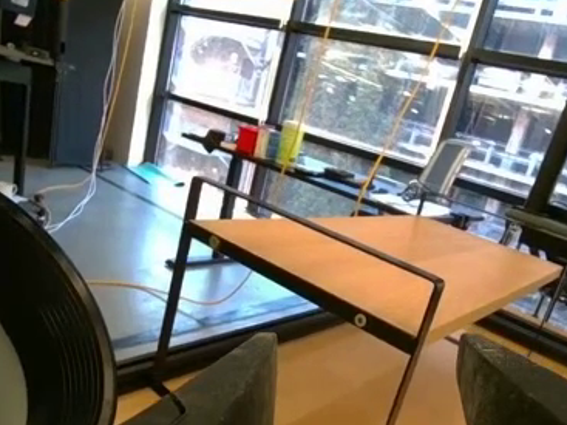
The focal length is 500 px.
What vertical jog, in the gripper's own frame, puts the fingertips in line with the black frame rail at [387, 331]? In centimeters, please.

It's 7.0 centimeters down in the gripper's frame.

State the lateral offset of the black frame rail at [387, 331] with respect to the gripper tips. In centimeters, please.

About 3.1 centimeters right.

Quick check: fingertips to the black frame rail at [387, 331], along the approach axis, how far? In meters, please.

Around 0.146 meters to go.

